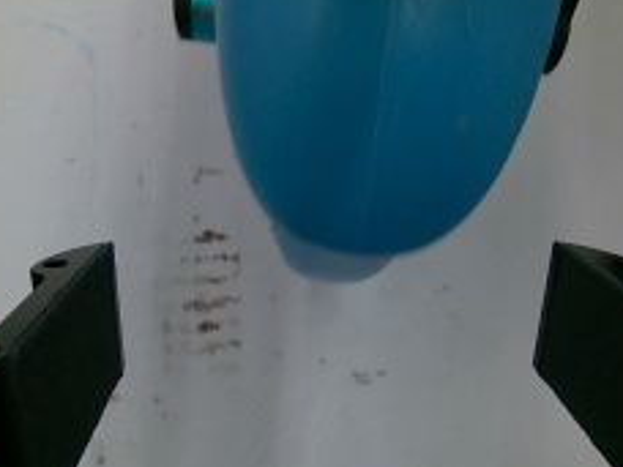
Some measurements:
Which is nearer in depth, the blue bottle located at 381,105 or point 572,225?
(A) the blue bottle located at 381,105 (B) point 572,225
(A)

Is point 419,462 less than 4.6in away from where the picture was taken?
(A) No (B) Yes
(A)

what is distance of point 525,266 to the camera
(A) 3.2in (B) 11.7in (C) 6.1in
(B)

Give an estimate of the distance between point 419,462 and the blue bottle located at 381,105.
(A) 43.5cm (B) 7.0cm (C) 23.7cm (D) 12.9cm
(C)

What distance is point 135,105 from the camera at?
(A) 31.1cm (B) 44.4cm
(A)

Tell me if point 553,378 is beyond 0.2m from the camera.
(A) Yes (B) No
(B)

